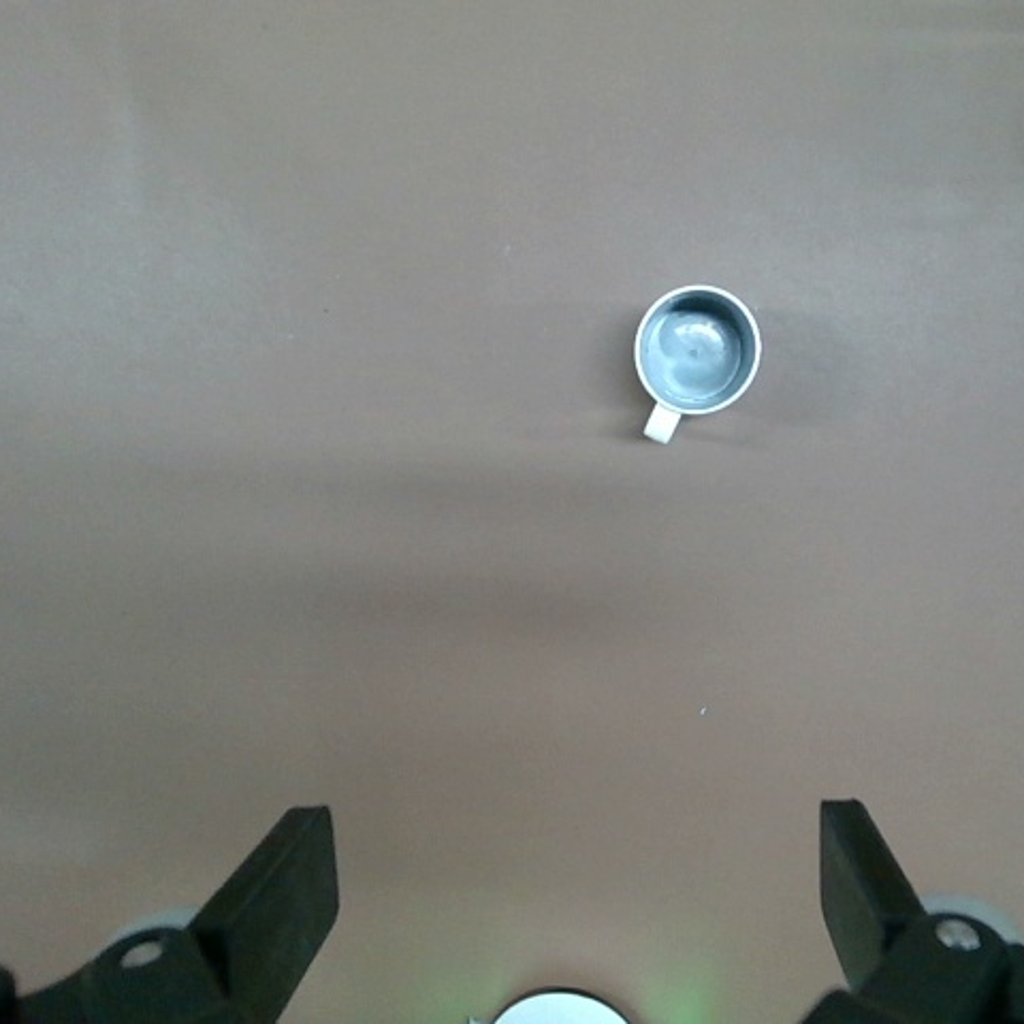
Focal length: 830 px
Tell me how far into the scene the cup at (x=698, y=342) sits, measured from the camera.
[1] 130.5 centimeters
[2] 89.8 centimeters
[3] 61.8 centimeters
3
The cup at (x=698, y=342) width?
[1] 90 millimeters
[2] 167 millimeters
1
